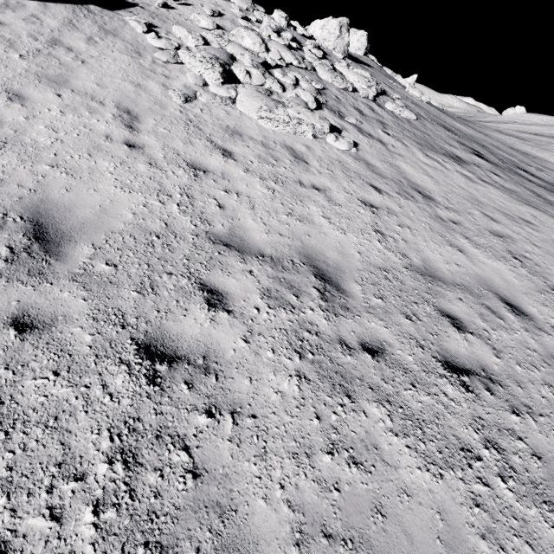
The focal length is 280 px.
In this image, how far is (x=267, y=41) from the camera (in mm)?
12500

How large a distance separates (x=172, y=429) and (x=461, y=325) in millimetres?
4792

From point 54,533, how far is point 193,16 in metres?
16.3

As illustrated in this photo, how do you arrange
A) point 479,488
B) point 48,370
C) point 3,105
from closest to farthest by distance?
1. point 48,370
2. point 479,488
3. point 3,105

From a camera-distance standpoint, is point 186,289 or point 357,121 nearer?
point 186,289

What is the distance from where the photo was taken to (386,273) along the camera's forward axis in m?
5.30

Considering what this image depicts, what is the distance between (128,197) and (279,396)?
403 cm

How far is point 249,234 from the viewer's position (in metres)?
5.01

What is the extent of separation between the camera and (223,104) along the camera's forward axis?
8.20m

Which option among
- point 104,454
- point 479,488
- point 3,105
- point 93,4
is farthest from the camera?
point 93,4

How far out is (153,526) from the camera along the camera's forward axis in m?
2.19

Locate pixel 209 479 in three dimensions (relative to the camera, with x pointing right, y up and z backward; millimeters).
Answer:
(-608, -1815, -2477)

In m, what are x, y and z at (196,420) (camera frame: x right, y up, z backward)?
(-0.80, -1.43, -2.77)

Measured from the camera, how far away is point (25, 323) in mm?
2920

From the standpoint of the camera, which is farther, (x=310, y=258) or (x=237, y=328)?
(x=310, y=258)

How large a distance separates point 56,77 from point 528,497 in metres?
11.1

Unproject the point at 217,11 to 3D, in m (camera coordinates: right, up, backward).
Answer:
(-2.93, 13.11, -13.69)

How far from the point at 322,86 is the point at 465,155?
7.75 m

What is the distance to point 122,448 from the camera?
2459mm

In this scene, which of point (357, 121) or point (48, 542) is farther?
point (357, 121)

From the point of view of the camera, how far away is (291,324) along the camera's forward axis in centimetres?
388

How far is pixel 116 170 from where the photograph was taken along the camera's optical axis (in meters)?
5.03

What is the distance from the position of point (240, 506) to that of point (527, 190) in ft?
54.9
